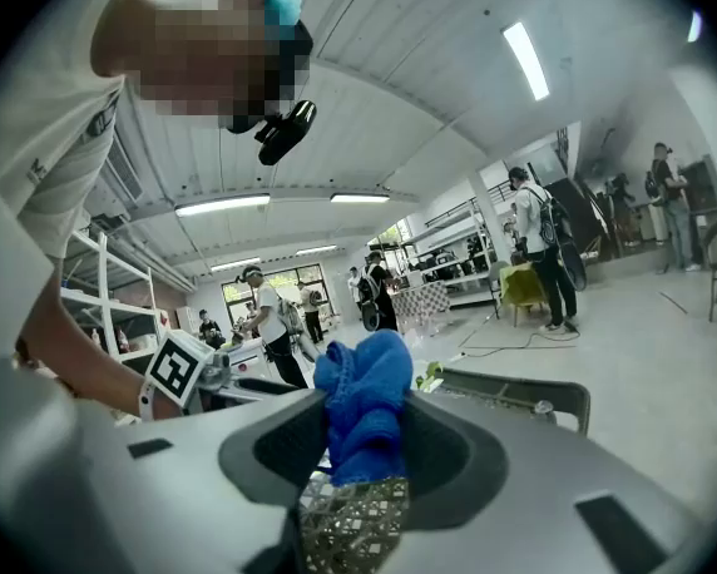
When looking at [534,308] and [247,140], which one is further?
[534,308]

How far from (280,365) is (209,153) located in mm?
2442

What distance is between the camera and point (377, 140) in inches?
89.63

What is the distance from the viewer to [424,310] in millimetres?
2599

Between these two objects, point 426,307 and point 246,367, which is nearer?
point 246,367

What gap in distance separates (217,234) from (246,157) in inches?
81.60

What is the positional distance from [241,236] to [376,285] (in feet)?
10.47

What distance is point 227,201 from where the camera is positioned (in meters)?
1.96

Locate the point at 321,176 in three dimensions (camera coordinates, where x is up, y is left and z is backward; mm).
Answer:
(1751, 581, -2737)

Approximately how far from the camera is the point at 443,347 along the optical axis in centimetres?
209.2

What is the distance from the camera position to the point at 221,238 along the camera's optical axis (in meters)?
3.40

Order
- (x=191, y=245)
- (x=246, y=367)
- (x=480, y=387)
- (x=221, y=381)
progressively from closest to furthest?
(x=221, y=381)
(x=480, y=387)
(x=246, y=367)
(x=191, y=245)

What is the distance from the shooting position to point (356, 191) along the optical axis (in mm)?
3386

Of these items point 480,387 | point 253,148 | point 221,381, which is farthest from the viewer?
point 253,148

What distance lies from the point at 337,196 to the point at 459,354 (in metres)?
2.75

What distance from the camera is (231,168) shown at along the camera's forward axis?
190.9 cm

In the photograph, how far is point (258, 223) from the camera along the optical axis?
11.422 feet

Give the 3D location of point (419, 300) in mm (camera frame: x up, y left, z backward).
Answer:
(-186, -874, -2639)

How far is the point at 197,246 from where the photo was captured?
320.0cm

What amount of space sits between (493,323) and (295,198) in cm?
341.7

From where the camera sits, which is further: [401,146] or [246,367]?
[401,146]

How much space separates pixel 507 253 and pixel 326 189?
11.176 feet

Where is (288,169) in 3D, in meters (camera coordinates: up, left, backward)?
(1.654, 0.974, -2.359)
